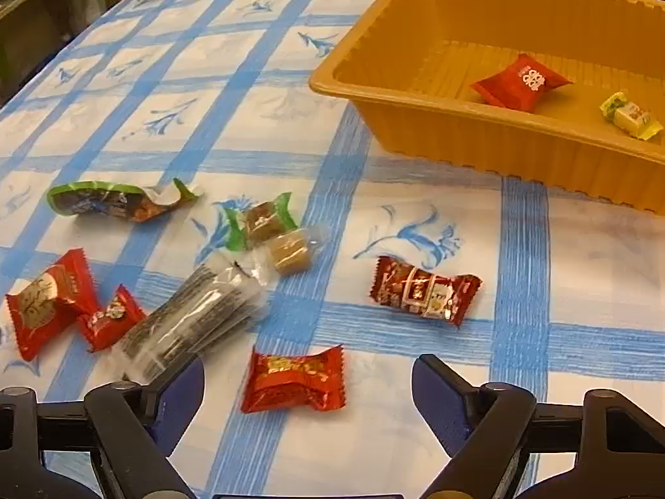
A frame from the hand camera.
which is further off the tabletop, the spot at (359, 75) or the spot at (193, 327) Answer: spot at (359, 75)
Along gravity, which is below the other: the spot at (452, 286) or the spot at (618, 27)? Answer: spot at (452, 286)
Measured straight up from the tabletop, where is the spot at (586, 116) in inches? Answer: 0.0
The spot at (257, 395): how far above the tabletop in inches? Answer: 0.6
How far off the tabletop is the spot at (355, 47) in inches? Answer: 2.5
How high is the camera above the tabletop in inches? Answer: 8.5
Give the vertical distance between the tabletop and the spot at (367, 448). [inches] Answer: 0.0
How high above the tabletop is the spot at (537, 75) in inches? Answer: 1.0
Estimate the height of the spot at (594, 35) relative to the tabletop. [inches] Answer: 1.1
